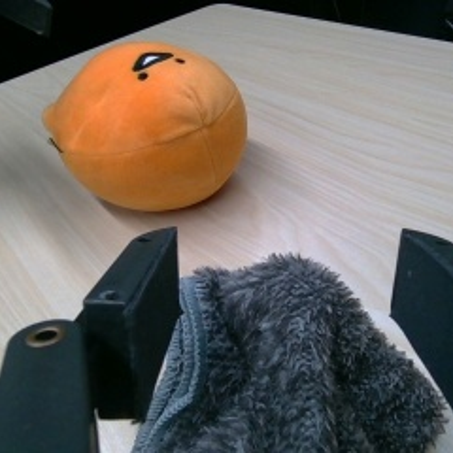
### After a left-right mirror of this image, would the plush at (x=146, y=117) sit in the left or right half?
right

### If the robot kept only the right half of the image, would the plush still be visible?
no

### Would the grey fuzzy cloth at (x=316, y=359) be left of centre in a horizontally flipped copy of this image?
yes

